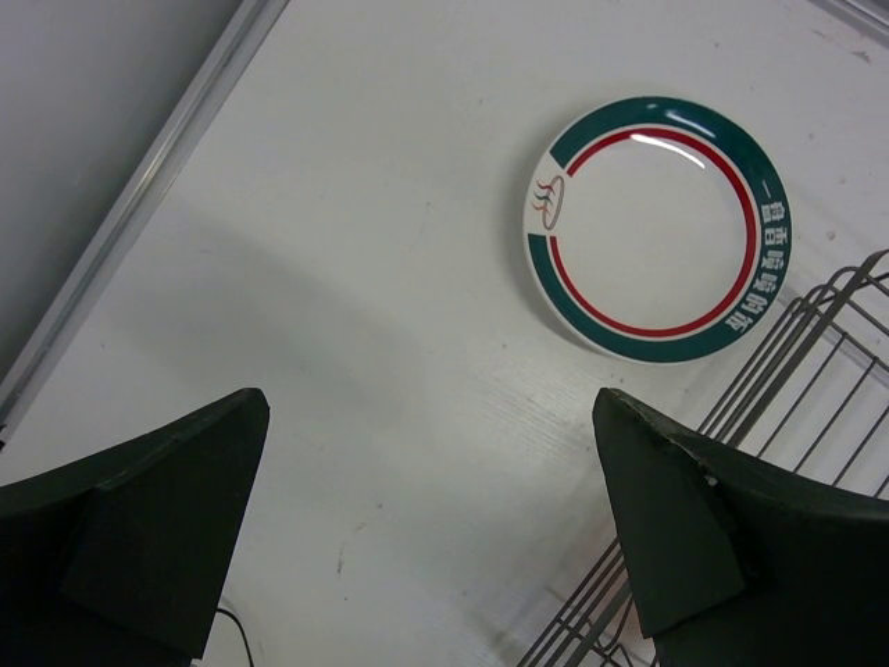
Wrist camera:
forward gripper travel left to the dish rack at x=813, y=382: 15.8cm
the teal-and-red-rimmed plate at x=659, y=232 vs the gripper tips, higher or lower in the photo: higher
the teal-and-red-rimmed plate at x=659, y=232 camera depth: 40.9cm
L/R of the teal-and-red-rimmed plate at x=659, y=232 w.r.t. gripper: right
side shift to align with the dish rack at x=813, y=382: right by 29.0cm
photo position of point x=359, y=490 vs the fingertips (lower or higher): lower
